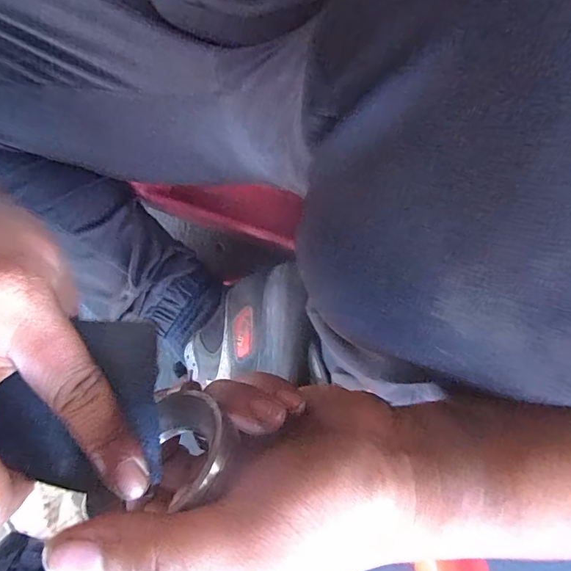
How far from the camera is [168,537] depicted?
0.121m

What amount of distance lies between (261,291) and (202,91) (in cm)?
18.8

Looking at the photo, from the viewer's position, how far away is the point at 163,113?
40.1cm

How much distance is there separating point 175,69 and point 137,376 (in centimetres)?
27.0

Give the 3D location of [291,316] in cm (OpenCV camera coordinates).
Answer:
(0.4, 3.4, 45.5)

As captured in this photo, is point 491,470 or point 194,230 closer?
point 491,470

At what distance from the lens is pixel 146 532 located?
0.121 metres

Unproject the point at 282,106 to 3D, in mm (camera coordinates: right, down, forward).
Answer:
(-5, -122, 337)

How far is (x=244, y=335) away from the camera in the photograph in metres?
0.445

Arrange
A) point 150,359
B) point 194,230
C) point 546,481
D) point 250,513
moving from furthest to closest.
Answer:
point 194,230, point 150,359, point 546,481, point 250,513

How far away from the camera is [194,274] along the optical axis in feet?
1.559

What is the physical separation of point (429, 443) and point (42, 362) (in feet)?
0.469

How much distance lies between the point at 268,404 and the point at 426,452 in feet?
0.196

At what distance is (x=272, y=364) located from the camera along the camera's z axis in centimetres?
44.1

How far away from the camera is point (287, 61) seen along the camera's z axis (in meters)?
0.307

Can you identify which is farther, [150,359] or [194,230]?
[194,230]

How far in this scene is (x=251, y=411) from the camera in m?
0.174

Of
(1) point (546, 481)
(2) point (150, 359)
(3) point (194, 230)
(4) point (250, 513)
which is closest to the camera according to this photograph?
(4) point (250, 513)

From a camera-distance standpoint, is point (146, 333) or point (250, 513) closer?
point (250, 513)

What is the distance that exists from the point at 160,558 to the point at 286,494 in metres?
0.041

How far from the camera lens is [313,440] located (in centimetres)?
16.4

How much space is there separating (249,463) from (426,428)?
0.239 feet

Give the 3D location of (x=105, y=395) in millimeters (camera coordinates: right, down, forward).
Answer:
(-68, 42, 162)
